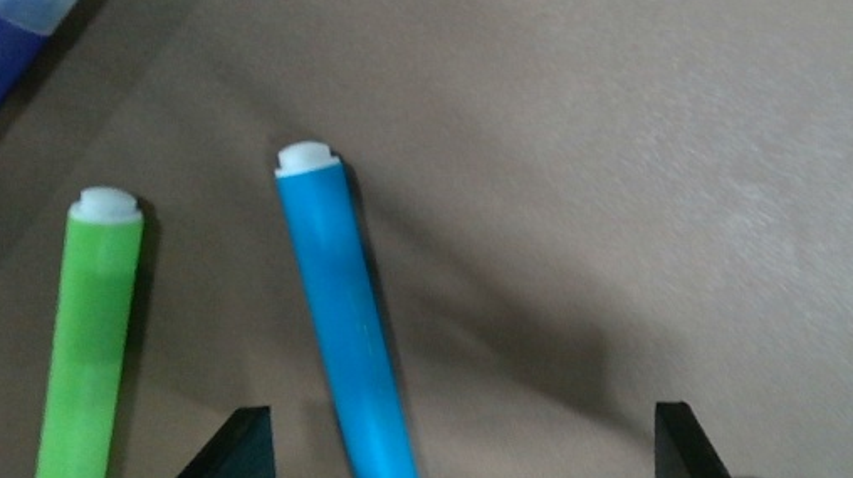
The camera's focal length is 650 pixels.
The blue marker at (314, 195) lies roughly 68mm from the fingertips.
